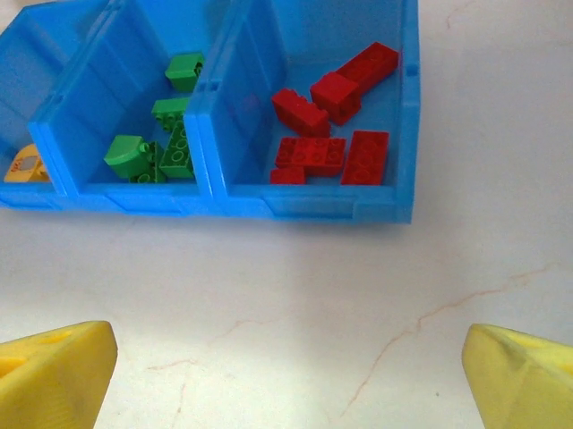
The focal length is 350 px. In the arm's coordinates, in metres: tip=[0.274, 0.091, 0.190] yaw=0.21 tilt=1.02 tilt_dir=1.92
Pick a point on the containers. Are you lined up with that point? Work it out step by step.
Containers: pixel (304, 204)
Spot straight below the gripper: (345, 391)
Offset right in the picture ≈ -0.018 m
Offset up in the picture ≈ 0.128 m
Picture right, in the arm's axes = (cos(yaw), sin(yaw)) = (cos(0.21), sin(0.21)) = (0.978, 0.208)
Picture up, in the arm's axes = (-sin(yaw), cos(yaw)) = (-0.208, 0.978)
Move = offset right × picture right + offset up × picture up = -0.018 × (0.978, 0.208) + 0.128 × (-0.208, 0.978) = (-0.044, 0.121) m
Goal = tip + move = (0.274, 0.091) + (-0.044, 0.121) = (0.230, 0.212) m
Distance to move = √((-0.044)² + 0.121²) = 0.129 m
Lined up (within 0.02 m)? 0.129 ≥ 0.02, so no
